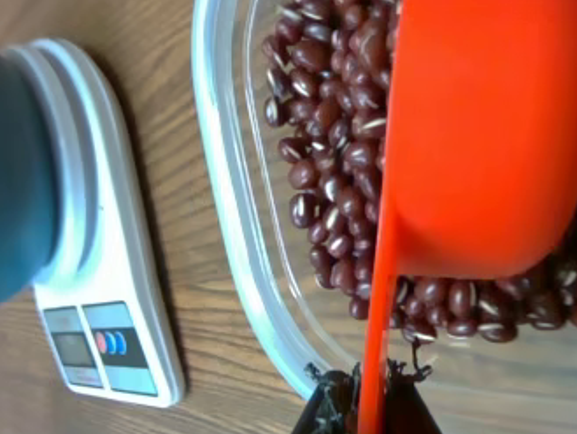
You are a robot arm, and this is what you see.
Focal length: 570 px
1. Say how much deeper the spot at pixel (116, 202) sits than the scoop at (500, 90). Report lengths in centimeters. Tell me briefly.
About 23.3 centimeters further away.
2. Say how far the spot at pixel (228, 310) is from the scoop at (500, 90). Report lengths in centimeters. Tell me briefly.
Best guess: 22.2 centimeters.
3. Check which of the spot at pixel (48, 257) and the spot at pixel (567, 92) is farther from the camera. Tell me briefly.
Probably the spot at pixel (48, 257).
